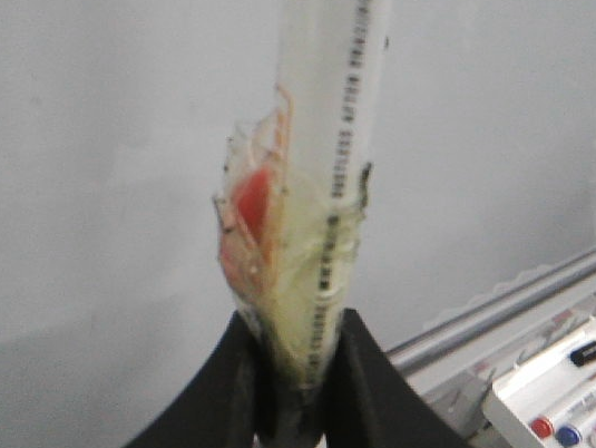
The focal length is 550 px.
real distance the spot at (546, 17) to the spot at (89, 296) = 7.2 inches
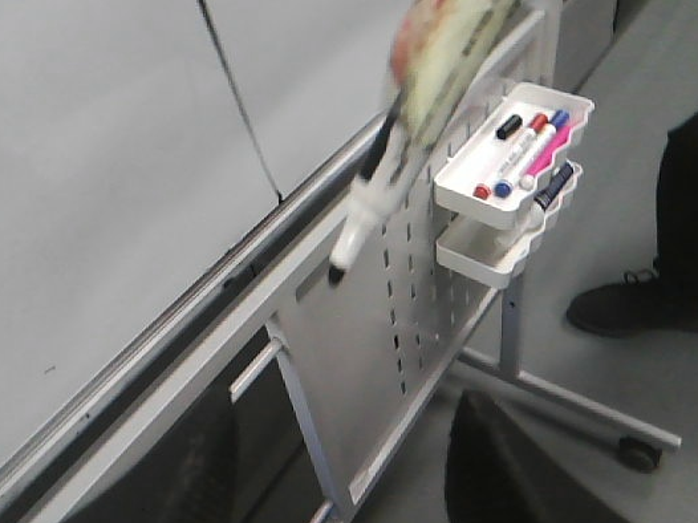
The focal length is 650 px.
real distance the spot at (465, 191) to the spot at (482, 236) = 3.4 inches
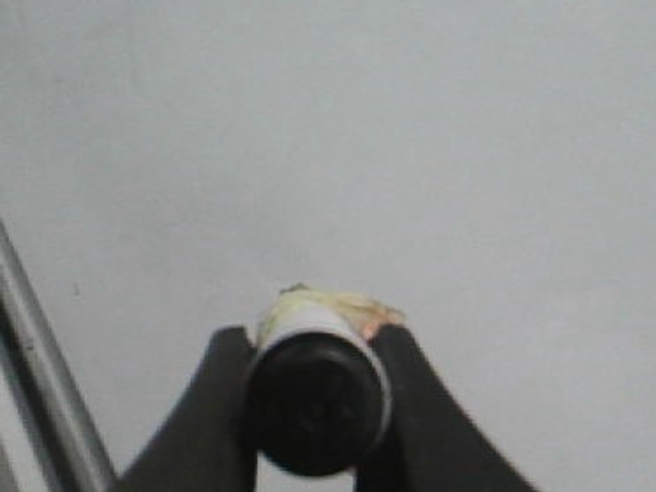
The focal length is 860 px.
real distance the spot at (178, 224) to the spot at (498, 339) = 5.7 inches
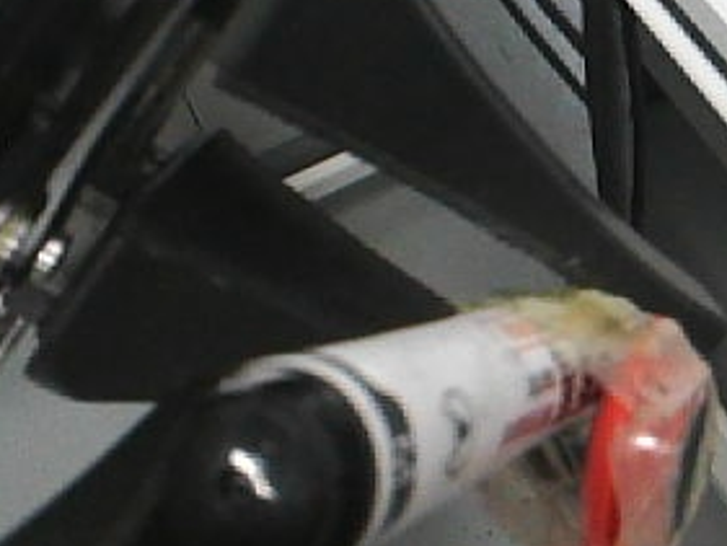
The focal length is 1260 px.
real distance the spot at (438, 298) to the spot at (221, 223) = 1.3 inches
